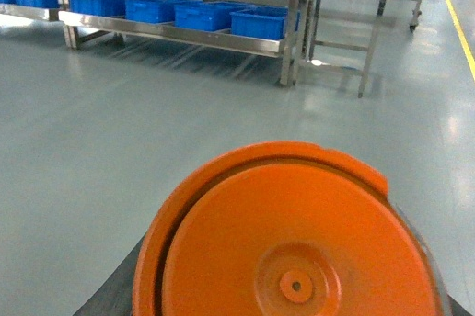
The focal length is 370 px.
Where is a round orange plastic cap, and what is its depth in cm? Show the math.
Location: (293, 257)
Edge pixels: (143, 243), (423, 243)
Size in pixels = 423 - 143 = 280 px
Actual size ~ 5.4 cm
Distance from the camera = focal length * actual size / size in pixels = 370 * 5.4 / 280 = 7.1 cm
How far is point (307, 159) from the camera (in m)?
0.07
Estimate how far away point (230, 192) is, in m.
0.07
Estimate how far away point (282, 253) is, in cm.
7.3
